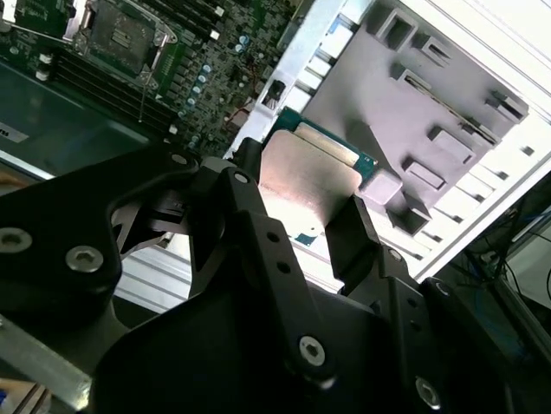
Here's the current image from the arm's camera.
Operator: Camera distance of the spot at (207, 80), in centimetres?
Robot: 37.7
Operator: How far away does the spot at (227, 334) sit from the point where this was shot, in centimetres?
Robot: 6.9
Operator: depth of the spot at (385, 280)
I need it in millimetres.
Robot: 104
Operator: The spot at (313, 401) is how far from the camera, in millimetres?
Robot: 61
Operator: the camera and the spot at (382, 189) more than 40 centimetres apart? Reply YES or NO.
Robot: NO
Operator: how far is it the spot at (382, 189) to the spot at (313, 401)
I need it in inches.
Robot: 10.0
